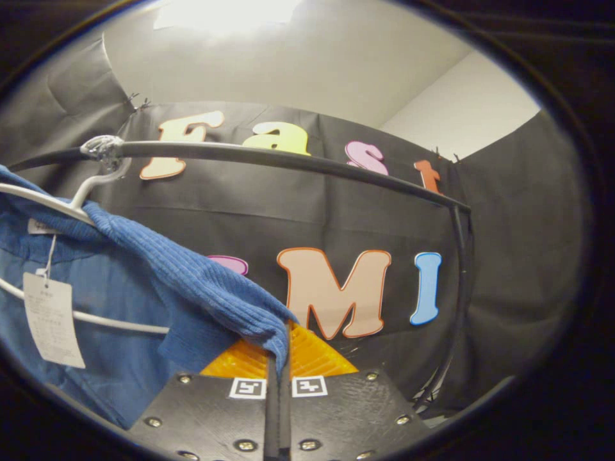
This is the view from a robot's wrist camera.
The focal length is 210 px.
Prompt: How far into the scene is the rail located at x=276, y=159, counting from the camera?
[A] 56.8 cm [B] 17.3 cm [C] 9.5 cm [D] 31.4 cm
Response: [B] 17.3 cm

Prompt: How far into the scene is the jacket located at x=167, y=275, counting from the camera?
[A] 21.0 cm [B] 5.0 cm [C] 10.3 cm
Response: [C] 10.3 cm

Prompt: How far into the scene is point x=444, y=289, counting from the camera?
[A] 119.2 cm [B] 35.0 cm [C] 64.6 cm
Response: [C] 64.6 cm

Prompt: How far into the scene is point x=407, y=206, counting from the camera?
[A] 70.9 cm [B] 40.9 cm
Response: [A] 70.9 cm

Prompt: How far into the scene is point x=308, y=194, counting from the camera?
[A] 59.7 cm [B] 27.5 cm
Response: [A] 59.7 cm

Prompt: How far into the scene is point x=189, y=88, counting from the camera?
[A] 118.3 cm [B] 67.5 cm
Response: [A] 118.3 cm

